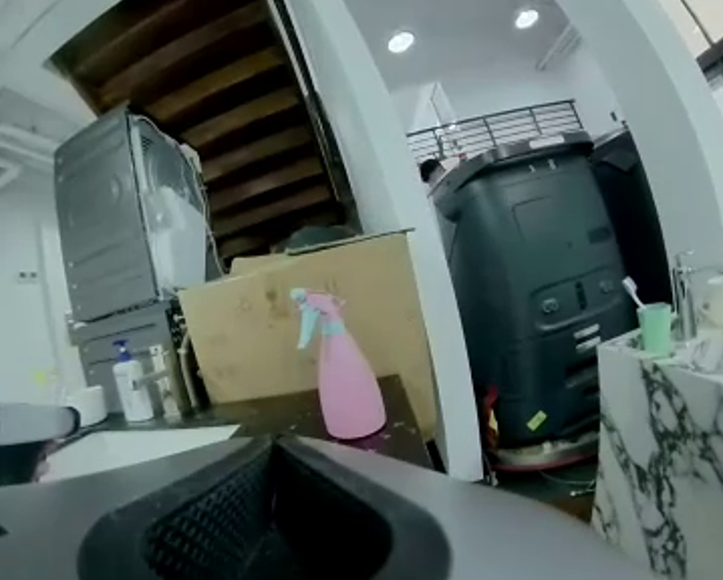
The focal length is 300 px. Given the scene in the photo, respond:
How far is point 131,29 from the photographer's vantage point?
3.255ft

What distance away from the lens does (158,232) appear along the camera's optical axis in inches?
36.22

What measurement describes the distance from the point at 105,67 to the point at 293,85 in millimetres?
1179

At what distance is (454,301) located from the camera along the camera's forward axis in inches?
31.75

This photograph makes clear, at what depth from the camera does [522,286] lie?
911 millimetres

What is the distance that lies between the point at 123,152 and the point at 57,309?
6.518 ft

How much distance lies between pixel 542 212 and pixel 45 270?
126.87 inches

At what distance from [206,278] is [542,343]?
1228mm

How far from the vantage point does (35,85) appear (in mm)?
862

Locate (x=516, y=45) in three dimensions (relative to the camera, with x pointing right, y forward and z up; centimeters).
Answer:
(216.7, 324.1, 302.2)

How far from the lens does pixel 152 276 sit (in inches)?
34.18

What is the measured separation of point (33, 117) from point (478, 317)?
9.155ft

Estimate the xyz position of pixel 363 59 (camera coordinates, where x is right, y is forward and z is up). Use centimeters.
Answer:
(4.1, 80.0, 69.1)

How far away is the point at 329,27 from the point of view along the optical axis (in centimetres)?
79.9

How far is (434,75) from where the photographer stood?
11.342 feet

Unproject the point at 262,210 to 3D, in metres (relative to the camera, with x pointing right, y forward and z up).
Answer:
(-0.783, 2.326, 0.654)

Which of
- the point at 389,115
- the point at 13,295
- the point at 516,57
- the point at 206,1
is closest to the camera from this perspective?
the point at 389,115

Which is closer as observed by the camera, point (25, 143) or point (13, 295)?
point (25, 143)

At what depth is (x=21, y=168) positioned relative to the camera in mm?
1225

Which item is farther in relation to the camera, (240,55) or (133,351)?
(240,55)

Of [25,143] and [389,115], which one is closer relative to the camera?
[389,115]

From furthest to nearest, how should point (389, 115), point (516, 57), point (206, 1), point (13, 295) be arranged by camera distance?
point (516, 57), point (13, 295), point (206, 1), point (389, 115)

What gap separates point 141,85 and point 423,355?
2.02 meters
